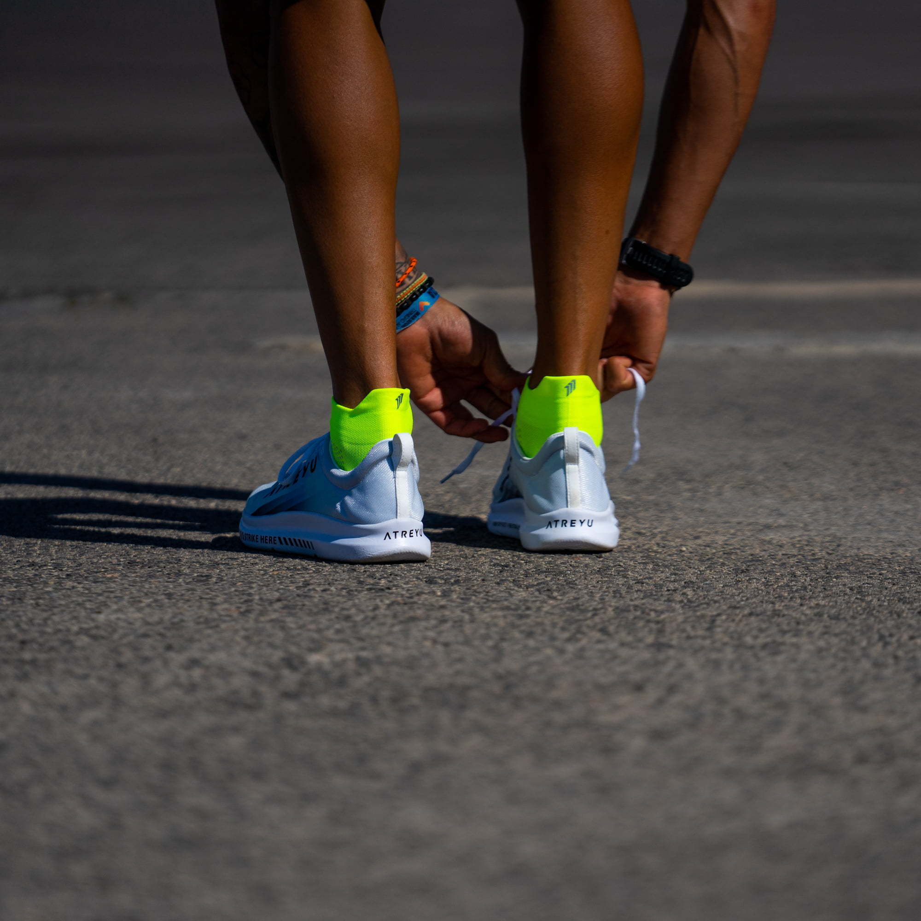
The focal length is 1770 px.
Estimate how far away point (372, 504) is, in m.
1.511
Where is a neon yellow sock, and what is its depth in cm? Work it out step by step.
Location: (557, 410)
Edge pixels: (515, 427), (599, 394)
Size in the image = sqrt((599 - 515)^2 + (427 - 394)^2) = 90 px
Physical size ≈ 8.0 cm
Distance from the camera = focal length * physical size / size in the image = 1770 * 8.0 / 90 = 157.3 cm
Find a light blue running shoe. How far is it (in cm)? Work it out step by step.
Location: (555, 489)
Edge pixels: (491, 529), (638, 439)
Size in the image = sqrt((638 - 491)^2 + (529 - 439)^2) = 172 px
Physical size ≈ 15.2 cm
Distance from the camera = focal length * physical size / size in the image = 1770 * 15.2 / 172 = 156.4 cm
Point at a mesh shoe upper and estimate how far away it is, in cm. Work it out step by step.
Location: (342, 485)
Edge pixels: (250, 494), (418, 478)
Size in the image = sqrt((418 - 250)^2 + (494 - 478)^2) = 169 px
Physical size ≈ 14.6 cm
Distance from the camera = focal length * physical size / size in the image = 1770 * 14.6 / 169 = 152.9 cm
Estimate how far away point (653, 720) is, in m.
1.203
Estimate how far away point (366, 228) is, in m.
1.499
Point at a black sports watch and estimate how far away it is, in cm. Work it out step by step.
Location: (655, 263)
Edge pixels: (620, 246), (691, 281)
Size in the image = sqrt((691 - 620)^2 + (281 - 246)^2) = 79 px
Physical size ≈ 7.8 cm
Distance from the camera = focal length * physical size / size in the image = 1770 * 7.8 / 79 = 174.8 cm
